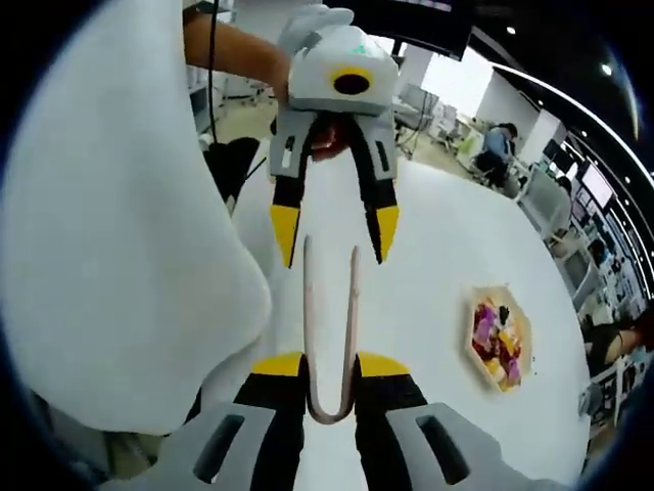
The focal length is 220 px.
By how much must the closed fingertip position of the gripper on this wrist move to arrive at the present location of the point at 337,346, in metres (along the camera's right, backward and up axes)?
(-0.003, -0.123, -0.059)

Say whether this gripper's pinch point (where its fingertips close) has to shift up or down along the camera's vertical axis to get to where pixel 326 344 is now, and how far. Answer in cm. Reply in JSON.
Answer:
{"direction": "down", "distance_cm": 5.6}

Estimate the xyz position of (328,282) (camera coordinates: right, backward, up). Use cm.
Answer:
(-0.3, -30.5, -4.2)

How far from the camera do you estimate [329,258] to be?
332mm

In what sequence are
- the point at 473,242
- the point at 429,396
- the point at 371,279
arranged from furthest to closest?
the point at 473,242, the point at 371,279, the point at 429,396

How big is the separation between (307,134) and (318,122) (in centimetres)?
1.9

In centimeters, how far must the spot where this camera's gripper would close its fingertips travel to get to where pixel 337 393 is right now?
13.6

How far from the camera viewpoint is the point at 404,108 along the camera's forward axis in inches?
65.69

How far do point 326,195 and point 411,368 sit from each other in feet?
1.138

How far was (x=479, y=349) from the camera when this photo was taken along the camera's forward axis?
25.6 centimetres

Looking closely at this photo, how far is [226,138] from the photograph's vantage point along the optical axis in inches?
85.43

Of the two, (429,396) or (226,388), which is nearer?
(226,388)

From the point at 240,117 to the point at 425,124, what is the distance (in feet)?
8.843

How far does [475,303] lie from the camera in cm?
31.5

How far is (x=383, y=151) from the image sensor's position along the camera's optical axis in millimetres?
159

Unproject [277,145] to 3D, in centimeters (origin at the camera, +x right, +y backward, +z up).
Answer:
(-4.1, -14.9, 8.3)

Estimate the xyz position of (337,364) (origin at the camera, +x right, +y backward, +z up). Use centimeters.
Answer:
(0.8, -23.6, -13.3)

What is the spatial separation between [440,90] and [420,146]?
1.993 meters

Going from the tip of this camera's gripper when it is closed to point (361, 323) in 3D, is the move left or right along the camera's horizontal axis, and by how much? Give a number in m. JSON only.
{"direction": "right", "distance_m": 0.029}

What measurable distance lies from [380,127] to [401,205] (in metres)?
0.336

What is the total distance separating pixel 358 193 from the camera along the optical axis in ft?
1.500

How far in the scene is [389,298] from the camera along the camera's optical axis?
0.309m

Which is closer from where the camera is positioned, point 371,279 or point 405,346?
point 405,346

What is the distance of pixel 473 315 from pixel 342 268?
9.07 inches

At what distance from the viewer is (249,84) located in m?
2.936

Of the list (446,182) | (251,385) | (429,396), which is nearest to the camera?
(251,385)

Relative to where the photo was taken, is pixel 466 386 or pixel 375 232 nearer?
pixel 375 232
